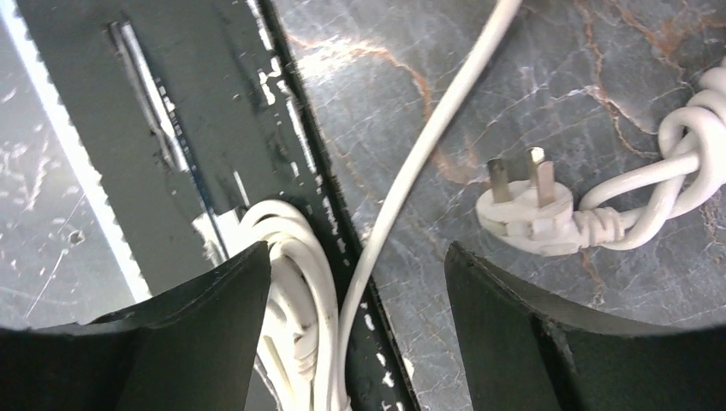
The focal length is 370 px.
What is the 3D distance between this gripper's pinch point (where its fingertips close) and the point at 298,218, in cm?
3.7

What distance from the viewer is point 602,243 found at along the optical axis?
0.141 m

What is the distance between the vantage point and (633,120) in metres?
0.140

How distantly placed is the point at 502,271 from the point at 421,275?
6.6 cm

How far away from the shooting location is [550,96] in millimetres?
144

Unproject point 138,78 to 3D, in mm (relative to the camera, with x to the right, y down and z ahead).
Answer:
(-105, -60, 173)

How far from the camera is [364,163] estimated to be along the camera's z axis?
0.165 meters

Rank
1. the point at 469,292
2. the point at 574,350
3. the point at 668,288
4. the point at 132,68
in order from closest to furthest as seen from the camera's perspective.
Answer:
the point at 574,350 → the point at 469,292 → the point at 668,288 → the point at 132,68

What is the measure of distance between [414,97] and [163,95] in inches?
4.62

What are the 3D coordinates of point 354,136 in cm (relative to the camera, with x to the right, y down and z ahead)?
(-0.3, -3.1, 16.3)

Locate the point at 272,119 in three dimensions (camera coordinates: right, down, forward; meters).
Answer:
(-0.040, -0.040, 0.169)

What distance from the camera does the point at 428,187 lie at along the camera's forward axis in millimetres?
162

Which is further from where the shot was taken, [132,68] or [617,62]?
[132,68]

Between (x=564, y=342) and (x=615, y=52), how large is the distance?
0.124 meters

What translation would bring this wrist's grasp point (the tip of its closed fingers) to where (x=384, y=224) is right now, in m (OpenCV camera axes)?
(0.012, -0.009, 0.017)

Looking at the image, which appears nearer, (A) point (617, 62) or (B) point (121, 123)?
(A) point (617, 62)

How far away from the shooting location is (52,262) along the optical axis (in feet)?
0.693

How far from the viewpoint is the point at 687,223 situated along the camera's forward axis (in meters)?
0.145

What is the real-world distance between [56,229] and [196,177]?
97 millimetres

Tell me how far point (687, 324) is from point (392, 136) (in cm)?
14.6

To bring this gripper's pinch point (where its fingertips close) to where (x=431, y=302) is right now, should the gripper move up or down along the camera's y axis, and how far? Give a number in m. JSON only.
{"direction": "down", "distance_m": 0.028}

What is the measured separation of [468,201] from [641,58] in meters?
0.081

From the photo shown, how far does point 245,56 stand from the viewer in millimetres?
164

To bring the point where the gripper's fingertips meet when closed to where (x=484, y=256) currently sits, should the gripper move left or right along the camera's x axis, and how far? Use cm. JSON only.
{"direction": "right", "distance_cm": 5.6}

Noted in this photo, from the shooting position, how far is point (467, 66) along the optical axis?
0.146 m

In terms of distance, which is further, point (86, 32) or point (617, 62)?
point (86, 32)

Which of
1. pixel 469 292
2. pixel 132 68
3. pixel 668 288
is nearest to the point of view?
pixel 469 292
